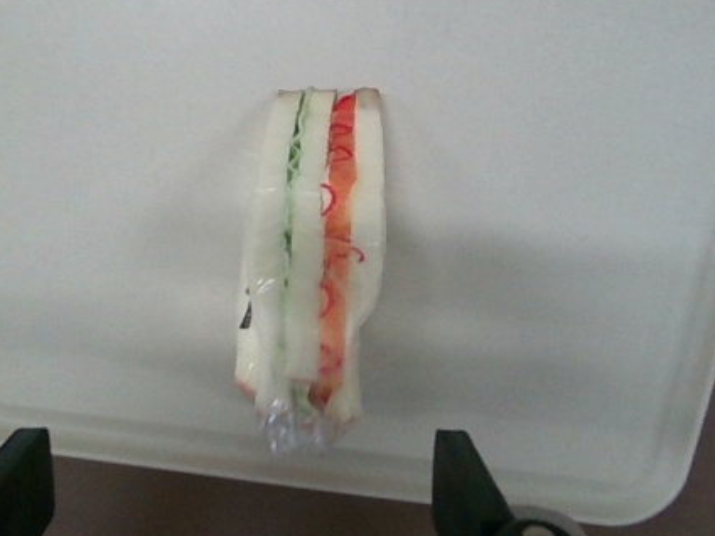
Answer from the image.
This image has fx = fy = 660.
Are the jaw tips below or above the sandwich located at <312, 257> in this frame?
In the frame, the jaw tips are below the sandwich located at <312, 257>.
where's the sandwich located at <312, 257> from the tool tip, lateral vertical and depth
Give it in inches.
For the tool tip to get to the sandwich located at <312, 257>, move it 1 inch right, 1 inch up and 3 inches forward.
